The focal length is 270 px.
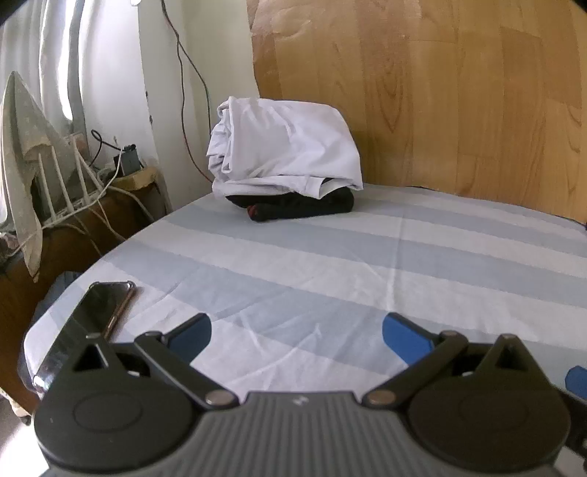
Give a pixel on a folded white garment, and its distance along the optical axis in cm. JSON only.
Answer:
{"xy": [285, 150], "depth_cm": 38.6}

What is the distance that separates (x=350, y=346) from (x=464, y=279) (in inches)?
5.54

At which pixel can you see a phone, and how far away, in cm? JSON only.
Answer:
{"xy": [91, 312], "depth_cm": 22.6}

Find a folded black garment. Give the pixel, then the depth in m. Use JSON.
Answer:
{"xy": [301, 209], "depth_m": 0.378}

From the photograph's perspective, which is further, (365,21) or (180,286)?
(365,21)

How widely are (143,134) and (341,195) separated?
19.55 inches

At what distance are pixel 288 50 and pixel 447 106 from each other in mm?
326

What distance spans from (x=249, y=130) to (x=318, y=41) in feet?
0.828

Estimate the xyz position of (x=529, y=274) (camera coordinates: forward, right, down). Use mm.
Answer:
(218, 253, 26)

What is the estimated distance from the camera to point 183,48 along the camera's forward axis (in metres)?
0.491

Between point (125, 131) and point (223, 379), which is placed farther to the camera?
point (125, 131)

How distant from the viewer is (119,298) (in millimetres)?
246

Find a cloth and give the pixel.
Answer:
(22,164)

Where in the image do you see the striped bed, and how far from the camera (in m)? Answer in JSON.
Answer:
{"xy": [366, 264], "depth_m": 0.274}

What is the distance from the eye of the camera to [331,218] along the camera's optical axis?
37.4 cm

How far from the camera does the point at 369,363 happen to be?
17.5 cm

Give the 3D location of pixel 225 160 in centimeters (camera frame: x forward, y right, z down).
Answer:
(36.4, -10.4, -12.9)

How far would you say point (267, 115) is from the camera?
39.2 centimetres

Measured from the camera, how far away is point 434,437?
0.136 ft

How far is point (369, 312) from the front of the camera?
0.715 ft

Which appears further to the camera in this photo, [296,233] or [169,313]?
[296,233]

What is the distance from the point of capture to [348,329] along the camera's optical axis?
0.671 feet
